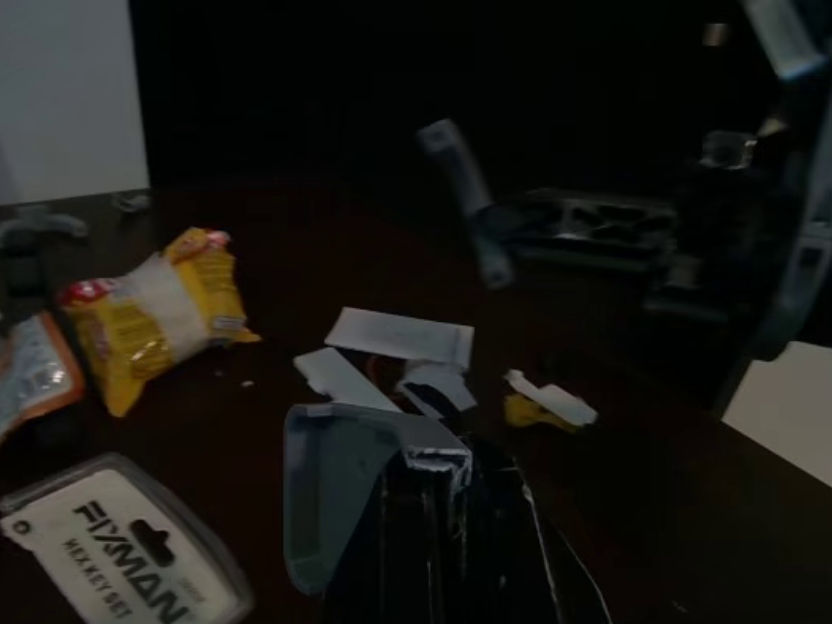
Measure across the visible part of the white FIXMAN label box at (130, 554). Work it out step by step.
True span ≈ 5.7 cm
Edges: (70, 604), (186, 509)
Apparent span = sqrt((186 - 70)^2 + (604 - 509)^2) = 150 px
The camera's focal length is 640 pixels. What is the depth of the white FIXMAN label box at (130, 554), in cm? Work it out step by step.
Depth = focal length * true span / apparent span = 640 * 5.7 / 150 = 24.3 cm
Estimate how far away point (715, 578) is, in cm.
27.0
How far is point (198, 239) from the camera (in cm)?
38.7
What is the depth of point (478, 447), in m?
0.096
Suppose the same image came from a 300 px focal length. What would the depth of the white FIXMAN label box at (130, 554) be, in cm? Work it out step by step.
Depth = focal length * true span / apparent span = 300 * 5.7 / 150 = 11.4 cm
